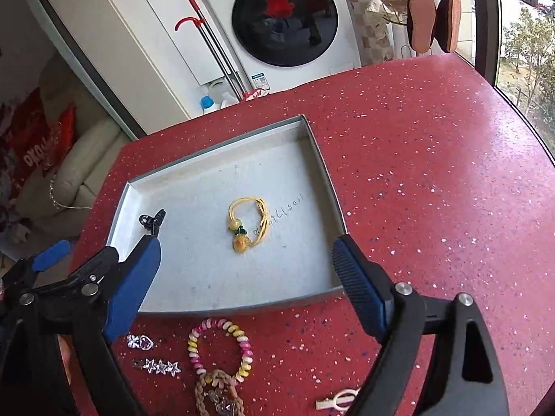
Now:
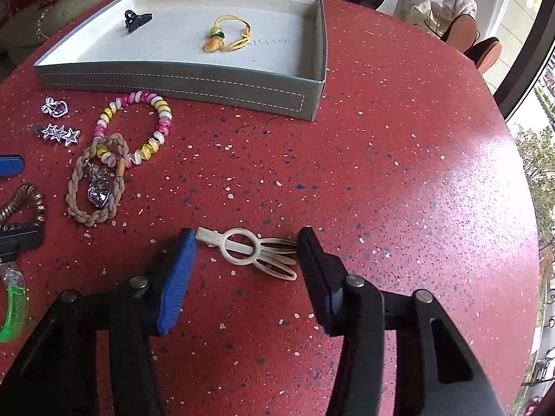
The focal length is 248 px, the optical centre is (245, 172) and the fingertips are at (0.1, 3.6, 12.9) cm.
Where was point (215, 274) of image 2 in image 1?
out of view
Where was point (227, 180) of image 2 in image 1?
[311, 371]
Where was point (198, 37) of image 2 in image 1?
[222, 231]
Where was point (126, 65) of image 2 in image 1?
[183, 300]
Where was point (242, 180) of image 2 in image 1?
[322, 367]
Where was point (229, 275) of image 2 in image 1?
out of view
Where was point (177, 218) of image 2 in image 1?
[289, 406]
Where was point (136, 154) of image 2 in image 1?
[237, 377]
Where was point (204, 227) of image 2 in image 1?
[317, 400]
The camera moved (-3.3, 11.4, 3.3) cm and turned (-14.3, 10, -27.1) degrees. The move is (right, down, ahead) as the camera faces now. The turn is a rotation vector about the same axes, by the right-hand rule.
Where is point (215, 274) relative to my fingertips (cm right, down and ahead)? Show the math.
Match in image 1: out of view, so can't triangulate
Depth ≈ 11.9 cm
Right of the camera ≈ -1.5 cm
Down from the camera ≈ 5.2 cm
Offset = (right, down, depth) - fingertips = (-1.5, 5.2, 11.9) - (0.1, 3.6, 12.9) = (-1.6, 1.6, -1.0) cm
Between the fingers? maybe
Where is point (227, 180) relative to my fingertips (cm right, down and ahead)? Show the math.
Match in image 1: (311, 371)
Lens distortion: too large to triangulate
Depth ≈ 14.8 cm
Right of the camera = (x - centre x) * depth / focal length = (227 - 245) * 14.8 / 248 = -1.1 cm
Down from the camera = (y - centre y) * depth / focal length = (180 - 172) * 14.8 / 248 = 0.5 cm
Offset = (right, down, depth) - fingertips = (-1.1, 0.5, 14.8) - (0.1, 3.6, 12.9) = (-1.2, -3.1, 1.9) cm
Between the fingers? no
